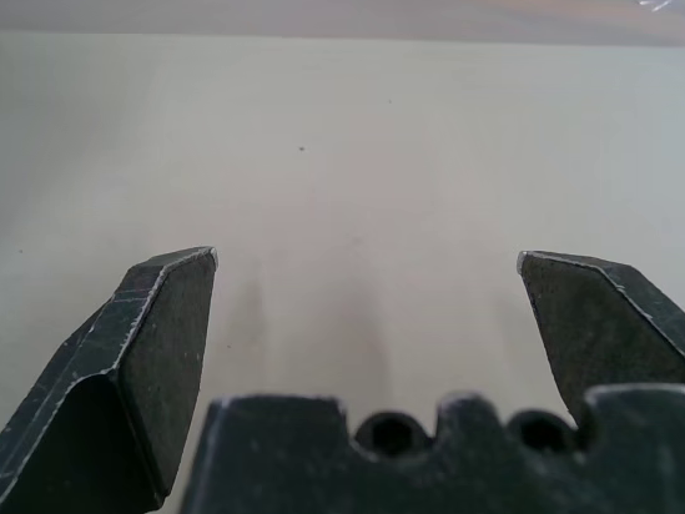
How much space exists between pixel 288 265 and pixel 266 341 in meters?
0.028

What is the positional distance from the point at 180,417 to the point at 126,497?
1.4cm

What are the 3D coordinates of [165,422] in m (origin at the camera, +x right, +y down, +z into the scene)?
(-0.025, 0.023, 0.068)

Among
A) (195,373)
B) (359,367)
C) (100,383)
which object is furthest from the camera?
(359,367)

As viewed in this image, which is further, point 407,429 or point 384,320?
point 384,320

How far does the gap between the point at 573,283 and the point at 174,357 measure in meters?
0.066

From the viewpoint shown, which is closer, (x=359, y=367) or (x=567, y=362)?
(x=567, y=362)

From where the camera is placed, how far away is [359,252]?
153 millimetres

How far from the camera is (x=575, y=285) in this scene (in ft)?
0.273

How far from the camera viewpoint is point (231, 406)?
52 mm

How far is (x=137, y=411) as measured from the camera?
0.061 m

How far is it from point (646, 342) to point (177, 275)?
0.069m

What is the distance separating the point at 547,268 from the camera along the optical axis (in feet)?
0.305

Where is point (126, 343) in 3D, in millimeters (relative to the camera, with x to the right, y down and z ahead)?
(-27, 11, 61)

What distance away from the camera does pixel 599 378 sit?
2.98 inches

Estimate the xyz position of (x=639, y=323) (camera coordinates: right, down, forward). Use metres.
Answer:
(0.041, 0.009, 0.068)

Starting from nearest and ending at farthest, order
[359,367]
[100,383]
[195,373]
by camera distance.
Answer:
[100,383] < [195,373] < [359,367]

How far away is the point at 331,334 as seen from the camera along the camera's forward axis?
131mm

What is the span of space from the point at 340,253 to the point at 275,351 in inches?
1.58

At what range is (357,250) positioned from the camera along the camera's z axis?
0.154m

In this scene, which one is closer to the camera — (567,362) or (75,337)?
(75,337)

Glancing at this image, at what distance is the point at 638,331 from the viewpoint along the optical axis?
0.068 metres
